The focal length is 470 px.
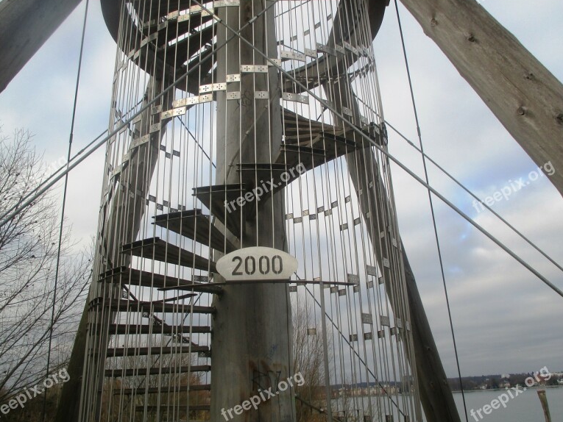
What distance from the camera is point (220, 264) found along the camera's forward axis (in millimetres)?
3235

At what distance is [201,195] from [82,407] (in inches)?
74.2

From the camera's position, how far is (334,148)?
388 cm

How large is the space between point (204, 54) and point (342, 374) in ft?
12.4

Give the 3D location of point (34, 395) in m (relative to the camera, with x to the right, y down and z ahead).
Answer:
(-4.39, 3.28, 8.44)

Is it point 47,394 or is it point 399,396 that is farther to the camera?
point 47,394

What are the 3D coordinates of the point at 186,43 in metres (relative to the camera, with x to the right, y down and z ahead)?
(-1.07, -1.90, 5.36)

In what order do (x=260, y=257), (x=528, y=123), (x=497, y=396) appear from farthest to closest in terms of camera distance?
(x=497, y=396) → (x=260, y=257) → (x=528, y=123)

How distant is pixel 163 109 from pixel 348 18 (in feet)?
7.77

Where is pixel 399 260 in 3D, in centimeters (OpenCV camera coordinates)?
(113, 47, 454)

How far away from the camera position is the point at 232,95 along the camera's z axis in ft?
13.0

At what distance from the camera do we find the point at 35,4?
8.97 ft

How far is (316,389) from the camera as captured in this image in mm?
9809

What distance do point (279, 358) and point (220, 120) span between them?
2.14m

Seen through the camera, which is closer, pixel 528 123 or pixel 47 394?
pixel 528 123

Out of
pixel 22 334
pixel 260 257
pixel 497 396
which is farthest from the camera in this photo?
pixel 22 334

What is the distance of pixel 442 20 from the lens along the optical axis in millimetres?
2222

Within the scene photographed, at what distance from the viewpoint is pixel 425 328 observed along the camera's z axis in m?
5.04

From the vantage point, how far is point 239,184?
11.6ft

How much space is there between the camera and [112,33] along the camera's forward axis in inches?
230

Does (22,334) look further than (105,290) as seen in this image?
Yes

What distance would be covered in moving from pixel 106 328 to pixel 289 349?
58.5 inches

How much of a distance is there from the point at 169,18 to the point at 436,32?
3097 mm
